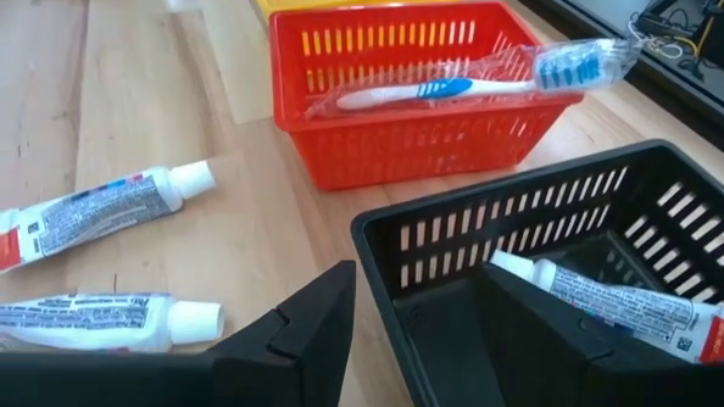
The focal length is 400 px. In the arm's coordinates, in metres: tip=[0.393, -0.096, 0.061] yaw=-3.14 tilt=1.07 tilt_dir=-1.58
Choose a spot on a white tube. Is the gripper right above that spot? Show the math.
White tube: pixel (622, 306)
Spot straight below the gripper: (407, 370)
Error right in the image ≈ 0.087 m
Error up in the image ≈ 0.018 m
Image right, in the arm's axes = (cos(yaw), sin(yaw)) = (cos(-3.14), sin(-3.14)) = (-1.000, -0.002)
Image up, in the arm's axes = (-sin(yaw), cos(yaw)) = (0.002, -1.000)
Move = error right × image right + error up × image up = 0.087 × (-1.000, -0.002) + 0.018 × (0.002, -1.000) = (-0.087, -0.018) m
Target = tip + move = (0.393, -0.096) + (-0.087, -0.018) = (0.306, -0.114) m
Length of the move = √((-0.087)² + (-0.018)²) = 0.089 m
Lined up (within 0.02 m)? 0.089 ≥ 0.02, so no
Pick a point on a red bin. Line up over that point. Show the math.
Red bin: pixel (421, 148)
Spot straight below the gripper: (407, 370)
Error right in the image ≈ 0.008 m
Error up in the image ≈ 0.098 m
Image right, in the arm's axes = (cos(yaw), sin(yaw)) = (cos(-3.14), sin(-3.14)) = (-1.000, -0.002)
Image up, in the arm's axes = (-sin(yaw), cos(yaw)) = (0.002, -1.000)
Move = error right × image right + error up × image up = 0.008 × (-1.000, -0.002) + 0.098 × (0.002, -1.000) = (-0.008, -0.098) m
Target = tip + move = (0.393, -0.096) + (-0.008, -0.098) = (0.385, -0.194) m
Length of the move = √((-0.008)² + (-0.098)²) = 0.098 m
Already lined up (within 0.02 m)? 0.098 ≥ 0.02, so no
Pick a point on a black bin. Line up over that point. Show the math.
Black bin: pixel (550, 241)
Spot straight below the gripper: (407, 370)
Error right in the image ≈ 0.071 m
Error up in the image ≈ 0.058 m
Image right, in the arm's axes = (cos(yaw), sin(yaw)) = (cos(-3.14), sin(-3.14)) = (-1.000, -0.002)
Image up, in the arm's axes = (-sin(yaw), cos(yaw)) = (0.002, -1.000)
Move = error right × image right + error up × image up = 0.071 × (-1.000, -0.002) + 0.058 × (0.002, -1.000) = (-0.071, -0.058) m
Target = tip + move = (0.393, -0.096) + (-0.071, -0.058) = (0.322, -0.154) m
Length of the move = √((-0.071)² + (-0.058)²) = 0.092 m
Already lined up (within 0.02 m)? 0.092 ≥ 0.02, so no
